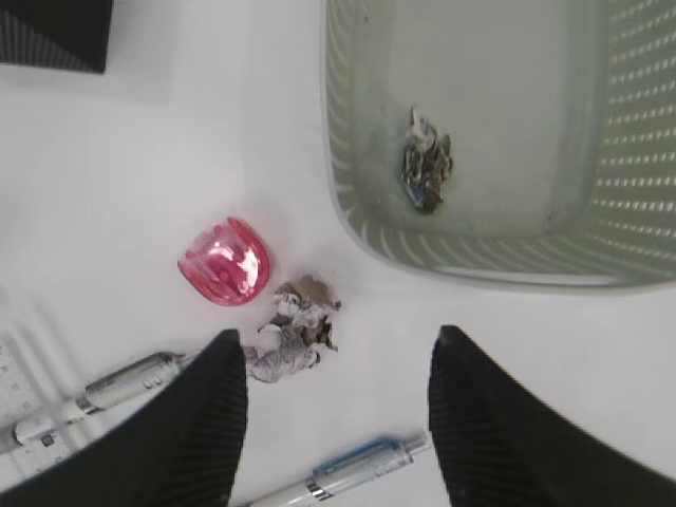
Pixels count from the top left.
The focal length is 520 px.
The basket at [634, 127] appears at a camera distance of 25 centimetres.
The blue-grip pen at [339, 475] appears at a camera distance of 26 centimetres.
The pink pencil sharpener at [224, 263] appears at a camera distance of 25 centimetres.
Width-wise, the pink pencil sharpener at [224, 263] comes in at 4 centimetres.
